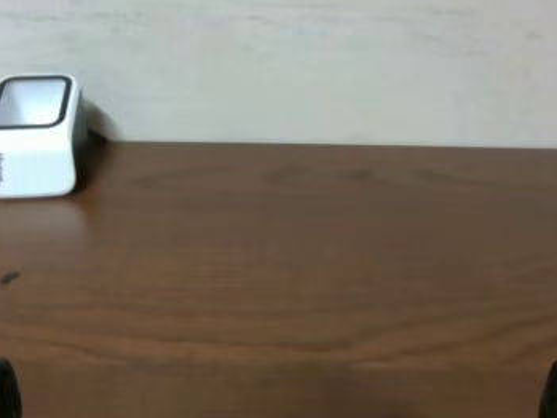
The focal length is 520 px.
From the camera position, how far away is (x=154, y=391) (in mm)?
301

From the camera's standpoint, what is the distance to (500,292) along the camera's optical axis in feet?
1.265

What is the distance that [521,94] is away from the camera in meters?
0.590

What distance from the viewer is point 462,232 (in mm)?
458

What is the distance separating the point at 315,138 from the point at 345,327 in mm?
313

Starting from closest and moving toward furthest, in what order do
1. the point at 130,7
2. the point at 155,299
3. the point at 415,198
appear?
the point at 155,299 → the point at 415,198 → the point at 130,7

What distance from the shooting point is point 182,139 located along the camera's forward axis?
61.8 centimetres

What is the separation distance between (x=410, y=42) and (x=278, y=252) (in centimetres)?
29.1

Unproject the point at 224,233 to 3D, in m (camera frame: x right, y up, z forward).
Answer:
(-0.047, -0.022, 0.449)

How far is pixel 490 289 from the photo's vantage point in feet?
1.276

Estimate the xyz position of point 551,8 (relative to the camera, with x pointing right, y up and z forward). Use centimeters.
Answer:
(28.6, 20.9, 54.3)

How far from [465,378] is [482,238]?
0.169 meters

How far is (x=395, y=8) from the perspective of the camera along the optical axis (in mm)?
543

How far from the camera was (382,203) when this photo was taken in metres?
0.499

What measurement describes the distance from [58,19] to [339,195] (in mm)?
351

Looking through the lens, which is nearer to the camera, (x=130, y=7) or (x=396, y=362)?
(x=396, y=362)

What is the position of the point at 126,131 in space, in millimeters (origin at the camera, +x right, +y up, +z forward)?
(-179, 92, 614)

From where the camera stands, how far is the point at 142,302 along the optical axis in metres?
0.369

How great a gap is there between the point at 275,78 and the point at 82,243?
0.917ft

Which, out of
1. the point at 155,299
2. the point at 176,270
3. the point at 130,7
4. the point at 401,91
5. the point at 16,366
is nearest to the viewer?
the point at 16,366

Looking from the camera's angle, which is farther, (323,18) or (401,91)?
(401,91)

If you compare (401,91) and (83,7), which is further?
(401,91)

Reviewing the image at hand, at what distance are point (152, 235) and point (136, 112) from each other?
0.702 ft
